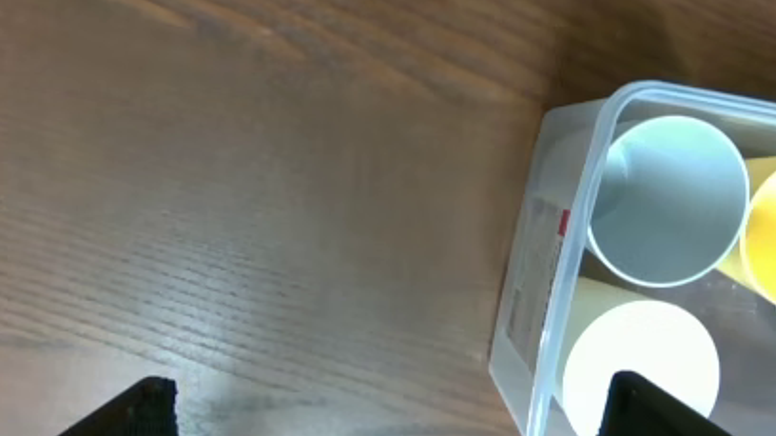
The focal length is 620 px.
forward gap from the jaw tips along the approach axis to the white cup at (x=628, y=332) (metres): 0.15
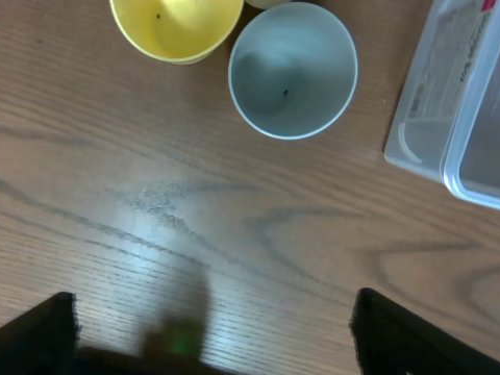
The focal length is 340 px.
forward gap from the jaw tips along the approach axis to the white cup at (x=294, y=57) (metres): 0.22
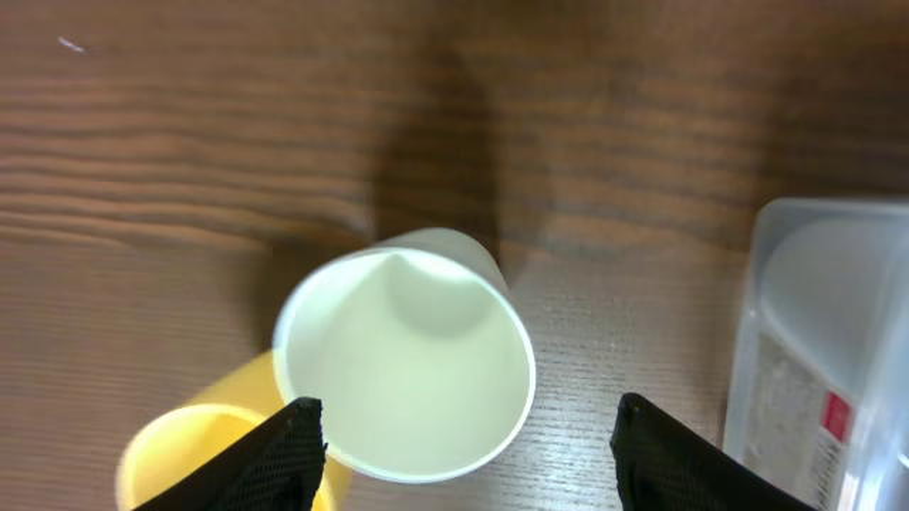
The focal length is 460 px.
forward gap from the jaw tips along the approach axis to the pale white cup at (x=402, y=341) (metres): 0.10
